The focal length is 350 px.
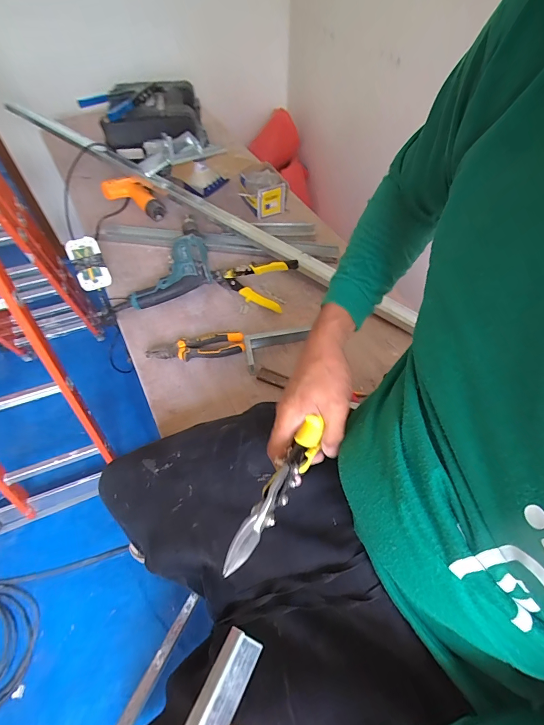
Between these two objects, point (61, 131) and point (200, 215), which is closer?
point (200, 215)

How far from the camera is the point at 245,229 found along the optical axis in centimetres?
91.2

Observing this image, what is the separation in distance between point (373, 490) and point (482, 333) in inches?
6.38

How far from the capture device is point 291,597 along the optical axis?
1.279ft

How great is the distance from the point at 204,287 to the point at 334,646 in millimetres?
684

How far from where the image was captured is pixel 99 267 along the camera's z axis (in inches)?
31.13

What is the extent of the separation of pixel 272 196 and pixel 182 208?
0.250m

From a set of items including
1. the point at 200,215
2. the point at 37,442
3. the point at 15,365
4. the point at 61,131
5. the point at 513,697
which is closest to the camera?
the point at 513,697

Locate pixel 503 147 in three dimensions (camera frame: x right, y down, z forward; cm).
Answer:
(14.4, -13.4, 21.8)

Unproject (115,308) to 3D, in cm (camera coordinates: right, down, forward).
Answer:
(-34.3, -11.8, 76.9)

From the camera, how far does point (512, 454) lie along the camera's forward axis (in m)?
0.210

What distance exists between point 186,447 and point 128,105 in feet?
3.395

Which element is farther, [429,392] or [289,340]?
[289,340]

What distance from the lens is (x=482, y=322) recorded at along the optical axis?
0.238m

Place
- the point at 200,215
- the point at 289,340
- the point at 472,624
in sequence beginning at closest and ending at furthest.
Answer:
the point at 472,624 < the point at 289,340 < the point at 200,215

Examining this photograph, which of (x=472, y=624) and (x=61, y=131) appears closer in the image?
(x=472, y=624)

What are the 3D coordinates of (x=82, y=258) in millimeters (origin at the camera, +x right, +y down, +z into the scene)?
(-419, -231, 776)

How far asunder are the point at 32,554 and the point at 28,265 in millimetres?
934

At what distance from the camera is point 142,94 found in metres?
1.027

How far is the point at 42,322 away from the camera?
139.9cm

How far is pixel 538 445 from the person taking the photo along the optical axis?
0.635 feet

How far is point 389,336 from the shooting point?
0.735 meters

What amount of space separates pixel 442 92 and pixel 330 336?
0.780 ft
